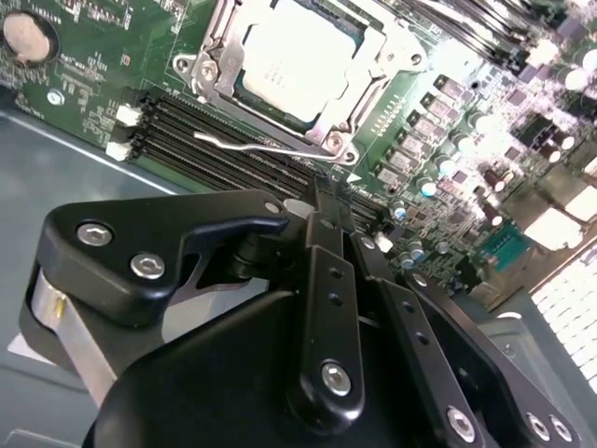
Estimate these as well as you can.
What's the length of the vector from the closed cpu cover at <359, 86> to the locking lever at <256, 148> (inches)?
2.4 in
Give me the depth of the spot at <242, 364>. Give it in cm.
6.5 cm
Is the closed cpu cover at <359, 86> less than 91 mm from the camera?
no
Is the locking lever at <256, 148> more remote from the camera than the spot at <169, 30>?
yes
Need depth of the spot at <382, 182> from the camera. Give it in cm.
20.4 cm
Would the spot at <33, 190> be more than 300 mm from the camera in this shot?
no
